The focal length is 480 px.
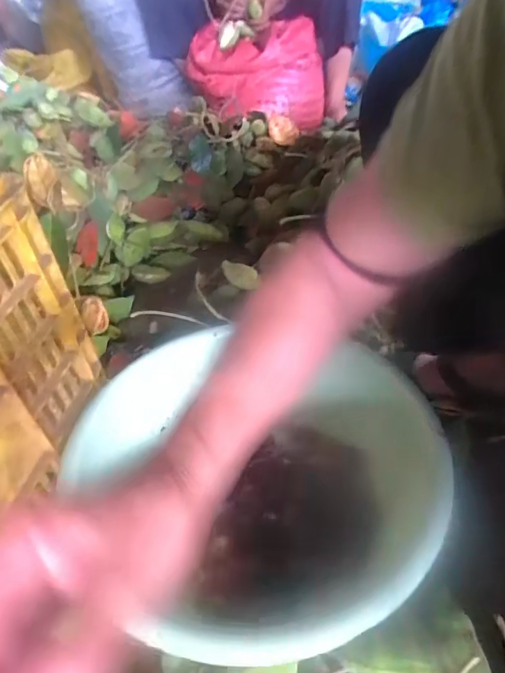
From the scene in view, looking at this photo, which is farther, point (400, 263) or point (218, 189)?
point (218, 189)

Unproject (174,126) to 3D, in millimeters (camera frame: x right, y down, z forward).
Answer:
(-157, -425, 962)

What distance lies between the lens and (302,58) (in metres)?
1.30

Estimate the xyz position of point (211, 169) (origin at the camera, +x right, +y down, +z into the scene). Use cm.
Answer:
(-8.0, -32.8, 93.8)

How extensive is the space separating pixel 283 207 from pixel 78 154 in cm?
41.4

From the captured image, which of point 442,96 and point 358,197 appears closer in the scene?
point 442,96

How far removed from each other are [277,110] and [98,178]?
69.9 centimetres

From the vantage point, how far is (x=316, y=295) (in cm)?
33.9

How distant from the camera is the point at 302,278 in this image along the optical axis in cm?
34.5

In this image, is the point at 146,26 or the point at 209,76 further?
the point at 146,26

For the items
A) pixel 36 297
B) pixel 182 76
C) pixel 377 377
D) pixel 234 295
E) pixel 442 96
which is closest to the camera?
pixel 442 96

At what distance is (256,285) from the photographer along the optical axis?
29.76 inches

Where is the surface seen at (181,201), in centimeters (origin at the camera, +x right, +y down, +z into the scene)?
(-14.0, -26.5, 93.2)

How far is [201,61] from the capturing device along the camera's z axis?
4.151 feet

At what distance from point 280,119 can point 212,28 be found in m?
0.54

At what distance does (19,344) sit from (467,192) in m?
0.41

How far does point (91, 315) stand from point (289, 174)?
1.555ft

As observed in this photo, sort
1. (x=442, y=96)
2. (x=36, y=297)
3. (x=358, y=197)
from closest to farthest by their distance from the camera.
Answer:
(x=442, y=96) → (x=358, y=197) → (x=36, y=297)

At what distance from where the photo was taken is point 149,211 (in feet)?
3.06

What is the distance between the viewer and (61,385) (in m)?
0.53

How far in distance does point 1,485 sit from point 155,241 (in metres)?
0.62

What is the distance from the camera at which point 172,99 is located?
1585mm

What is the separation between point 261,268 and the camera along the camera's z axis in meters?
0.76
